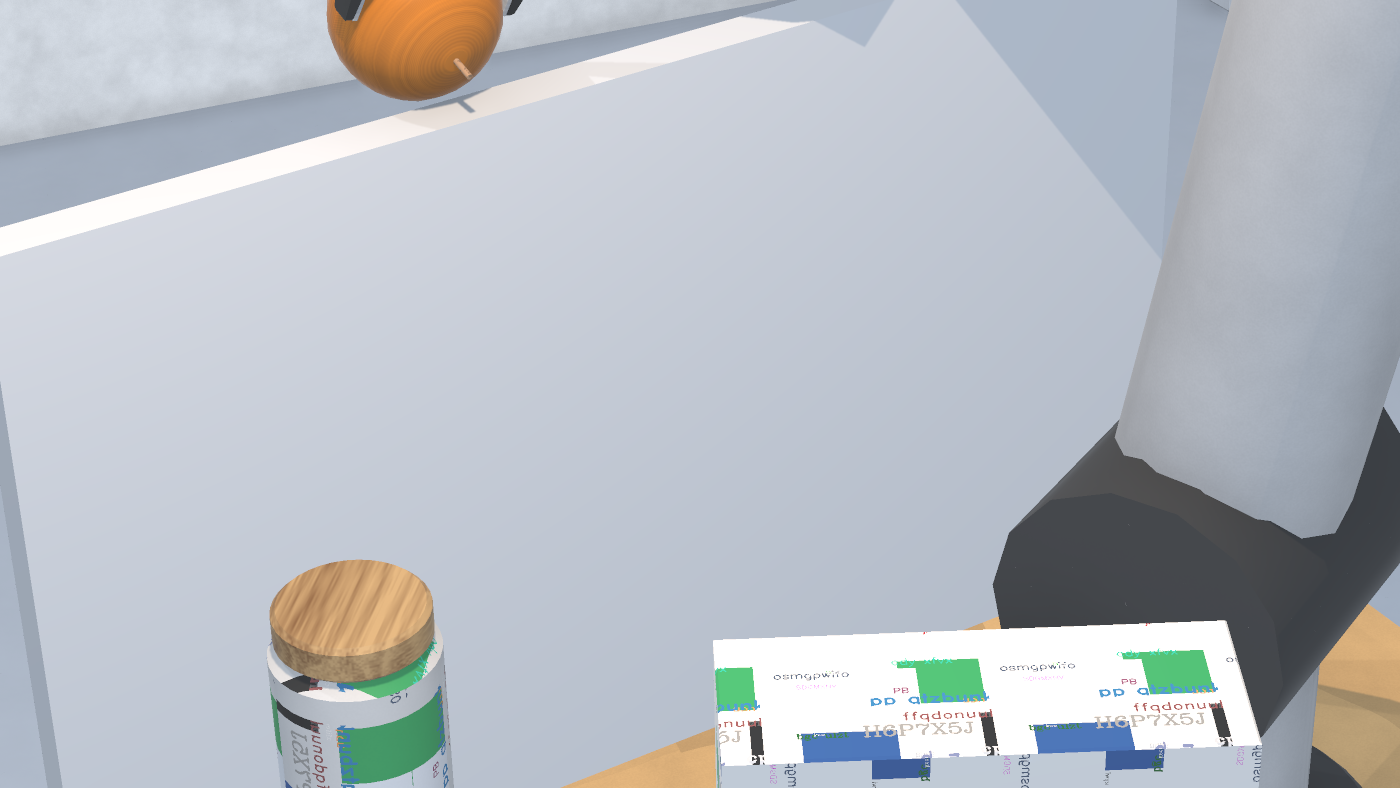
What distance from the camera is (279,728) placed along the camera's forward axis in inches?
47.38

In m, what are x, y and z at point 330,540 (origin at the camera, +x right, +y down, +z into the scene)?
(-0.146, 0.058, 1.328)

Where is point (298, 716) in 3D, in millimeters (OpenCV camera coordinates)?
(-142, 114, 1188)

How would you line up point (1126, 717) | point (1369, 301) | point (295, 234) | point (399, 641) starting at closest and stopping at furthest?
1. point (1126, 717)
2. point (1369, 301)
3. point (399, 641)
4. point (295, 234)

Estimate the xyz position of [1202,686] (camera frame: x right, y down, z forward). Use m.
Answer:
(0.151, 0.088, 1.008)

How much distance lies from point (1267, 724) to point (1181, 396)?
0.117 meters

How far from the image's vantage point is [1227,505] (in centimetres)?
112.6

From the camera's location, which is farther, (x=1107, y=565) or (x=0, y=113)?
(x=0, y=113)

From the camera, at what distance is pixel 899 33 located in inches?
53.78

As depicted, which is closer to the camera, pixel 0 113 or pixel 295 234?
pixel 295 234

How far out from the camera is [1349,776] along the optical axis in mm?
1276

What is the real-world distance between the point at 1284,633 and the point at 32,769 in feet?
6.022

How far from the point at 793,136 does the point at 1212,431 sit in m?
0.304

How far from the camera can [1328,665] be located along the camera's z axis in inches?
54.82

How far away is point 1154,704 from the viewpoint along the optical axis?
39.39 inches

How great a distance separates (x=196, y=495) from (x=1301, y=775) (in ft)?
1.401

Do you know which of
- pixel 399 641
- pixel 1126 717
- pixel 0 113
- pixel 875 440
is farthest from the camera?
pixel 0 113

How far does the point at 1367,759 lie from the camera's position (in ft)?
4.394

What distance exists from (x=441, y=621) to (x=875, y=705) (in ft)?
1.337

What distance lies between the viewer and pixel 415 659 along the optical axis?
1185 mm

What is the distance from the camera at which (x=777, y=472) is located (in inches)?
56.75

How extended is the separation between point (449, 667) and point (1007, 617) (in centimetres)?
30.4
